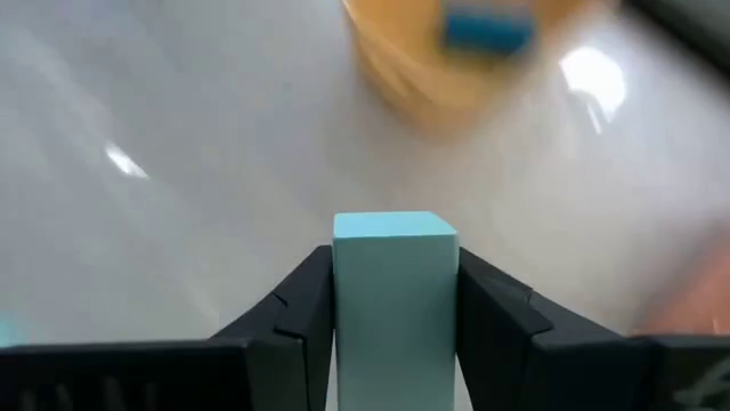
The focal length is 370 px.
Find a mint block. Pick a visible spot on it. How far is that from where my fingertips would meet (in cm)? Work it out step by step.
Where the fingertips would meet: at (398, 266), depth ≈ 10.9 cm
Mint block: at (395, 284), depth ≈ 8.3 cm
Forward = object depth - fingertip depth = 8.3 - 10.9 = -2.6 cm
Right of the fingertips ≈ -0.3 cm
Down from the fingertips ≈ 0.0 cm
Total distance = sqrt(forward^2 + right^2 + down^2) = sqrt((-2.6)^2 + (-0.3)^2 + 0.0^2) = 2.6 cm
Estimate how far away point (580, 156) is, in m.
0.241
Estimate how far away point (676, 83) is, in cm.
26.3
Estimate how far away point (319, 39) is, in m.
0.266
